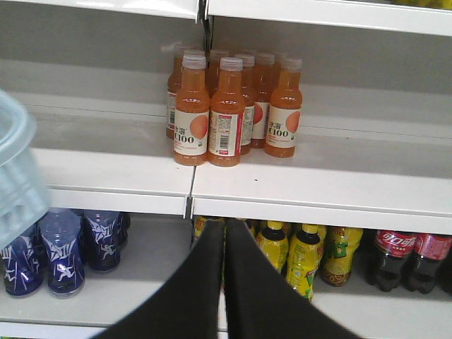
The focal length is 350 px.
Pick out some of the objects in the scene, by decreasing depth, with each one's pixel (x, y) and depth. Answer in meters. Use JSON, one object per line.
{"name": "cola bottle", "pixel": [421, 267], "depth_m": 0.777}
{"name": "cola bottle", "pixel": [392, 249], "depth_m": 0.761}
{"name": "yellow bottle", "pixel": [342, 242], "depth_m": 0.756}
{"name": "dark blue bottle", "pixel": [102, 227], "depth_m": 0.745}
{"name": "orange juice bottle", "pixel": [174, 82], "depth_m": 0.719}
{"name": "orange juice bottle", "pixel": [280, 56], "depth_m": 0.713}
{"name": "orange juice bottle", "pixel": [263, 70], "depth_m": 0.708}
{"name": "yellow bottle", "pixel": [287, 226], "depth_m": 0.695}
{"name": "dark blue bottle", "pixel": [22, 277], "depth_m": 0.694}
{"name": "yellow bottle", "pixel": [322, 232], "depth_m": 0.693}
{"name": "orange juice bottle", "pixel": [286, 101], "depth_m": 0.684}
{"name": "yellow bottle", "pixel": [272, 241], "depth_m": 0.678}
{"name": "yellow bottle", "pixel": [305, 252], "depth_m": 0.677}
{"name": "dark blue bottle", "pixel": [60, 229], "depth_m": 0.664}
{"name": "orange juice bottle", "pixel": [249, 94], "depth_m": 0.663}
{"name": "orange juice bottle", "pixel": [215, 55], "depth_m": 0.662}
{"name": "orange juice bottle", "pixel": [228, 104], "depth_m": 0.619}
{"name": "orange juice bottle", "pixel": [193, 99], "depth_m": 0.611}
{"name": "light blue plastic basket", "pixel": [25, 196], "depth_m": 0.359}

